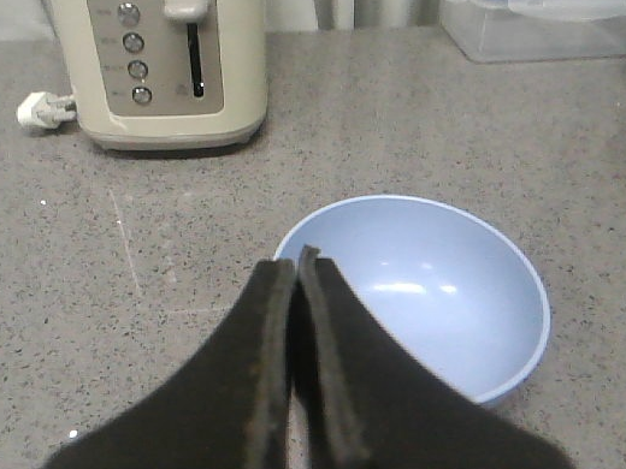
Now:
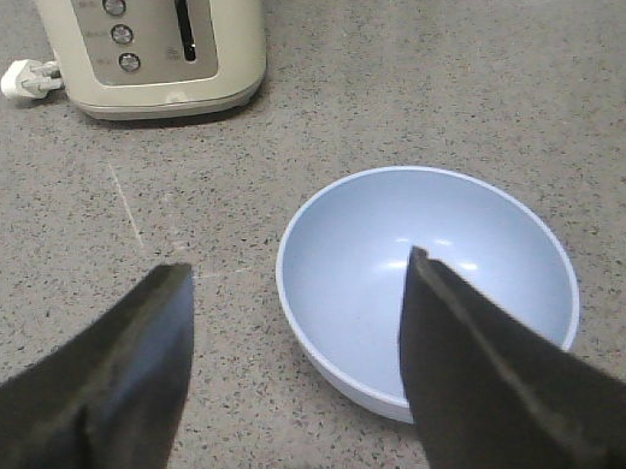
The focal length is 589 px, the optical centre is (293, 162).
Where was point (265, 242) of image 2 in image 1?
hidden
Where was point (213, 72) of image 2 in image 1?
[218, 109]
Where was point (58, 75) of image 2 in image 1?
[72, 107]
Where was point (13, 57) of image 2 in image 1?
[30, 91]
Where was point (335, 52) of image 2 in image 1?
[331, 102]
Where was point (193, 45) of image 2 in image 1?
[201, 82]
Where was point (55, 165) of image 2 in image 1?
[63, 188]
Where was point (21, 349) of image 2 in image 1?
[18, 351]
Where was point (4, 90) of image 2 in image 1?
[19, 119]
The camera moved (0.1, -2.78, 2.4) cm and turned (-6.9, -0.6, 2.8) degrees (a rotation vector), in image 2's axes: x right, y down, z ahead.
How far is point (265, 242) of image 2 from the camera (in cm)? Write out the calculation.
Match in image 1: hidden, so can't triangulate
Depth by eye ≈ 35.8 cm
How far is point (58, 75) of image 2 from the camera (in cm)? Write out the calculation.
Match in image 1: (72, 107)
Lens distortion: small
Corrected for the turn = (72, 107) rotated by (6.9, 0.6, -2.8) degrees = (71, 46)
Parallax in y = 46 - 75 = -29 px
Pixels from centre = 46 - 162 = -116 px
Depth = (focal length × move down - pixels from centre × move ahead) / parallax = (589 × (-2.78) - (-116) × 2.4) / (-29) = (-1637.42 - (-278.4)) / (-29) = -1359.02 / (-29) = 46.9 cm
